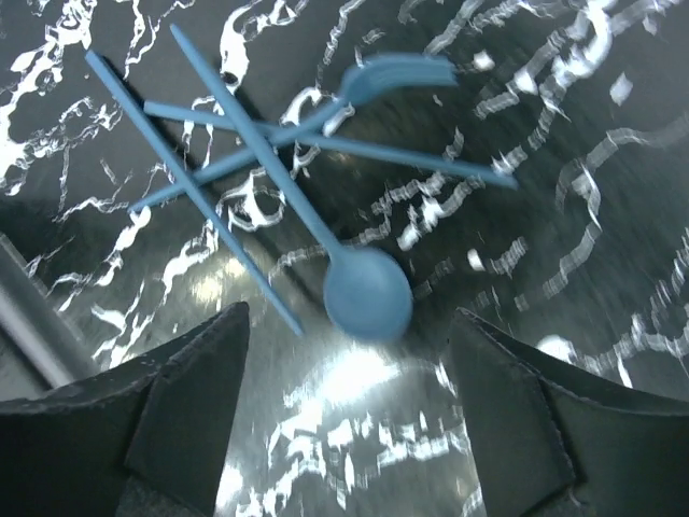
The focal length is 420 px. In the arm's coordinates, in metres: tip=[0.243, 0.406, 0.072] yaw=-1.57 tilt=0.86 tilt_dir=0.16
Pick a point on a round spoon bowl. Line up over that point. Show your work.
Round spoon bowl: at (367, 290)
Going straight down, the gripper lands at: (366, 301)
Error right in the picture ≈ 0.000 m
Error up in the picture ≈ 0.006 m
Picture right, in the arm's axes = (cos(yaw), sin(yaw)) = (cos(-1.57), sin(-1.57)) = (0.001, -1.000)
Picture up, in the arm's axes = (-sin(yaw), cos(yaw)) = (1.000, 0.001)
Move = error right * picture right + error up * picture up = 0.000 * (0.001, -1.000) + 0.006 * (1.000, 0.001) = (0.006, 0.000) m
Goal = tip + move = (0.243, 0.406) + (0.006, 0.000) = (0.249, 0.406) m
Length of the move = sqrt(0.006^2 + 0.000^2) = 0.006 m
Lined up before the move (within 0.02 m)? 0.006 < 0.02, so yes
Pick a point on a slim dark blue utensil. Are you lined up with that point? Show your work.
Slim dark blue utensil: at (94, 59)
Going straight down, the gripper lands at: (366, 301)
Error right in the picture ≈ -0.143 m
Error up in the picture ≈ 0.127 m
Picture right, in the arm's axes = (cos(yaw), sin(yaw)) = (cos(-1.57), sin(-1.57)) = (0.001, -1.000)
Picture up, in the arm's axes = (-sin(yaw), cos(yaw)) = (1.000, 0.001)
Move = error right * picture right + error up * picture up = -0.143 * (0.001, -1.000) + 0.127 * (1.000, 0.001) = (0.127, 0.143) m
Goal = tip + move = (0.243, 0.406) + (0.127, 0.143) = (0.370, 0.549) m
Length of the move = sqrt(0.127^2 + 0.143^2) = 0.191 m
Lined up (within 0.02 m)? 0.191 >= 0.02, so no
